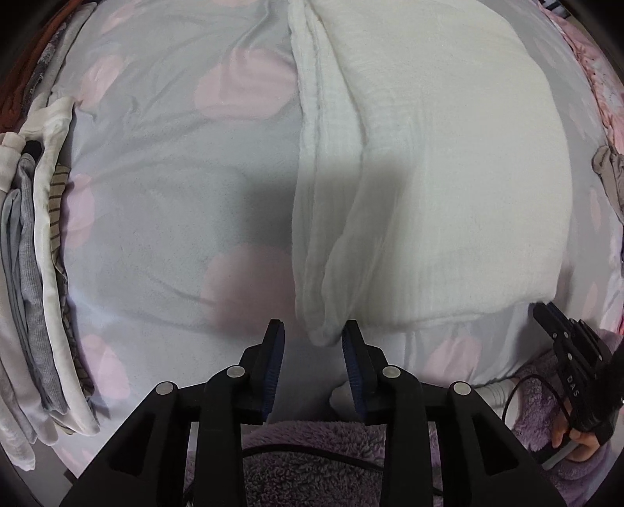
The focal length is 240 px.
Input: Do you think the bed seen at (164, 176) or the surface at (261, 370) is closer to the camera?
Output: the surface at (261, 370)
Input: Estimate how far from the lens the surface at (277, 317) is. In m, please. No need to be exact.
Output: about 0.16 m
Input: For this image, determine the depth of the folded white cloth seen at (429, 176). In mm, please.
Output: about 131 mm
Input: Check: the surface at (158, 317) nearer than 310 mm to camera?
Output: yep
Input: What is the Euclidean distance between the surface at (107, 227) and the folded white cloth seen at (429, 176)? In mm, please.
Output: about 226 mm
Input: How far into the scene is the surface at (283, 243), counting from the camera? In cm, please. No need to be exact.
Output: about 16 cm
